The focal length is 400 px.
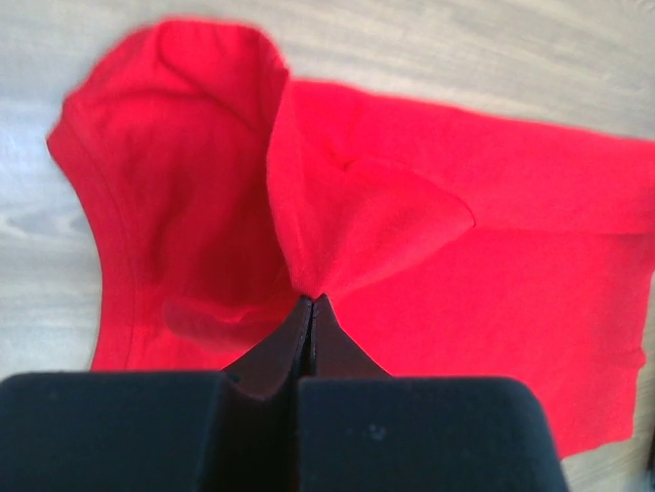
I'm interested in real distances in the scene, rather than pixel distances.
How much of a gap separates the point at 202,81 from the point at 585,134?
37.1 cm

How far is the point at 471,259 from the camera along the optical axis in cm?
35.4

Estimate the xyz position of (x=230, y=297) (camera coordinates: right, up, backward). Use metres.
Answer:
(-0.063, -0.030, -0.254)

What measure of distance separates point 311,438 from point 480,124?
13.68 inches

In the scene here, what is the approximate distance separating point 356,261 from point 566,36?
0.308 m

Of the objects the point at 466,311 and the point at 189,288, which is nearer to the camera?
the point at 189,288

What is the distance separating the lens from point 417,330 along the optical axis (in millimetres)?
337

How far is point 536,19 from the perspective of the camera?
0.346m

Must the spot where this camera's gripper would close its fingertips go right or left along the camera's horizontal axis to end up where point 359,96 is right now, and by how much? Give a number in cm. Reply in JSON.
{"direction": "right", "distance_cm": 2.7}

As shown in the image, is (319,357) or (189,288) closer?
(319,357)

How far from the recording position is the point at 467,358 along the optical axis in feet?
1.207

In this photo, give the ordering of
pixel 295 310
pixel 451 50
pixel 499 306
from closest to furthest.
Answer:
pixel 295 310
pixel 451 50
pixel 499 306

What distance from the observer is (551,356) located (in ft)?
1.407

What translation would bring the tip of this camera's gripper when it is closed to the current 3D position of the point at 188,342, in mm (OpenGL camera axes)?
(-84, -40, -105)

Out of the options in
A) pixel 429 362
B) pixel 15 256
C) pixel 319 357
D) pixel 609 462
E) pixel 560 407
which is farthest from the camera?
pixel 609 462

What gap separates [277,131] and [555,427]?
45.3 cm

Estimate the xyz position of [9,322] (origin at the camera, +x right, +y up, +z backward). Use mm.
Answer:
(-172, -38, -213)

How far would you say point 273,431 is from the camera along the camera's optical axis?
0.161 feet

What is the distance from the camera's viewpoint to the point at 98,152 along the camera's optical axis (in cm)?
21.2

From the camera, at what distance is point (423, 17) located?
294 mm

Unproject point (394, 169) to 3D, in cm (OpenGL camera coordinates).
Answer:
(4.8, 6.0, -29.8)

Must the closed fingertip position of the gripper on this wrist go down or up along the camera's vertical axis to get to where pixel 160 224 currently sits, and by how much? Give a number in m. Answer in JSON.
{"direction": "up", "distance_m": 0.034}

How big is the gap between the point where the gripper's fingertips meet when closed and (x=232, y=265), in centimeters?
11.7

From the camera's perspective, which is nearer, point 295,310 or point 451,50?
point 295,310

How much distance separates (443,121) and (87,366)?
0.298 metres

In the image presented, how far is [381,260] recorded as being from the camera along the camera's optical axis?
0.264 m
